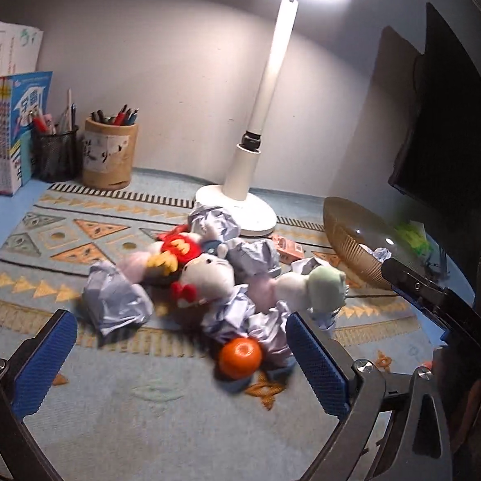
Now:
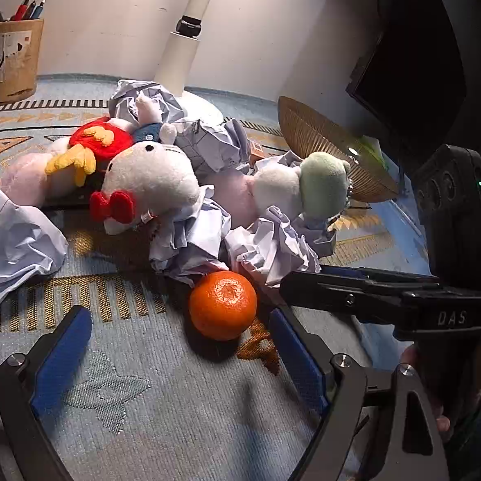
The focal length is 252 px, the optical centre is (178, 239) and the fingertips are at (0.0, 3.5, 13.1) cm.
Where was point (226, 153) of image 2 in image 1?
[257, 265]
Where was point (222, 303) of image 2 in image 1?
[238, 355]
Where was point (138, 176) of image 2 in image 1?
[200, 278]
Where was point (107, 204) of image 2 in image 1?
[181, 291]
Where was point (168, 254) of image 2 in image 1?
[212, 323]
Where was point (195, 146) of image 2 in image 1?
[239, 258]
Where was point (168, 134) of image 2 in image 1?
[222, 251]
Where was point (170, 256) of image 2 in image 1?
[212, 325]
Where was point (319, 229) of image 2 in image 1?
[321, 320]
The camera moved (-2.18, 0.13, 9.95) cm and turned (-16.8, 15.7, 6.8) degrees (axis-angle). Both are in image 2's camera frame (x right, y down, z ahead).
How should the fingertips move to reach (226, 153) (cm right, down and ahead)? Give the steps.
Match in image 1: (257, 265)
Lens distortion: small
With the camera's turn undone = (257, 265) rotated by (16.8, -15.7, -6.8) degrees = (184, 185)
Parallax in x = 184 - 226 = -42 px
Pixels from centre = 184 - 178 = 6 px
Depth = (focal length * move right - pixels from centre * move ahead) / parallax = (252 * (-2.18) - 6 * 9.95) / (-42) = (-549.36 - 59.7) / (-42) = -609.06 / (-42) = 14.5 cm
Right of the camera: about 2.9 cm
Down from the camera: about -5.2 cm
From the fingertips = (right, down, depth) - fingertips = (2.9, -5.2, 14.5) - (0.0, 3.5, 13.1) = (2.9, -8.7, 1.4) cm
Between the fingers? no
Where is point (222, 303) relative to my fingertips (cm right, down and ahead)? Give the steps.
Match in image 1: (238, 355)
Lens distortion: too large to triangulate
Depth: about 12.6 cm
Right of the camera = (x - centre x) * depth / focal length = (222 - 178) * 12.6 / 252 = 2.2 cm
Down from the camera = (y - centre y) * depth / focal length = (303 - 239) * 12.6 / 252 = 3.2 cm
From the fingertips = (right, down, depth) - fingertips = (2.2, 3.2, 12.6) - (0.0, 3.5, 13.1) = (2.2, -0.3, -0.5) cm
Between the fingers? maybe
